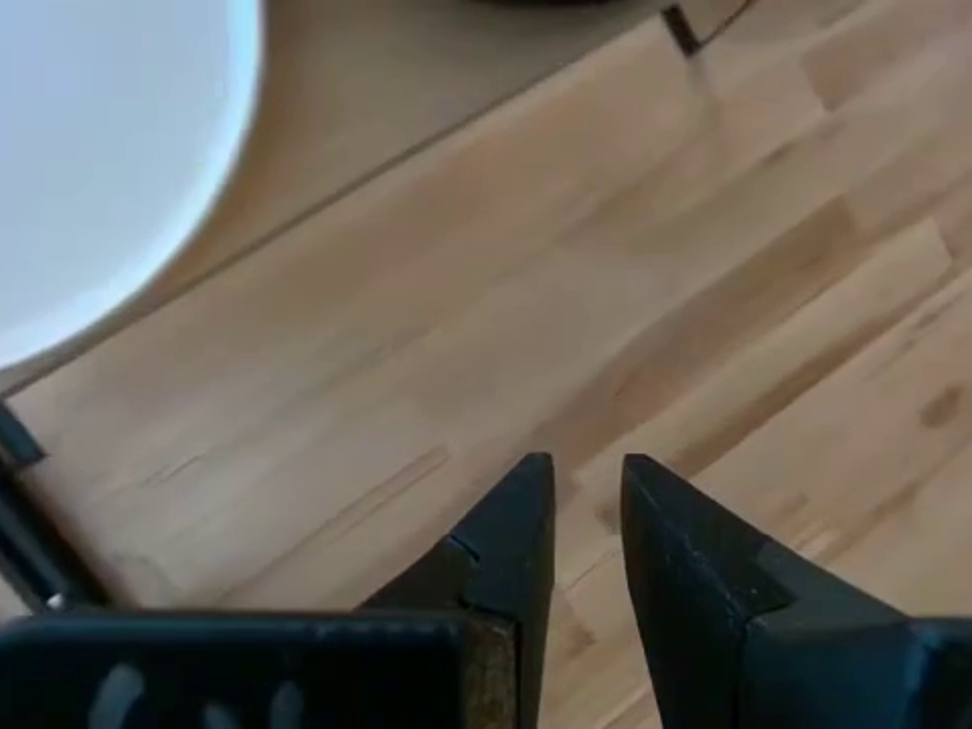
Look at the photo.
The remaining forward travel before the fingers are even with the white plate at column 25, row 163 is 3.3 inches.
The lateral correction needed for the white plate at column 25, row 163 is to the left.
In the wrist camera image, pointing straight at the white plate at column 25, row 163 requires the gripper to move up.
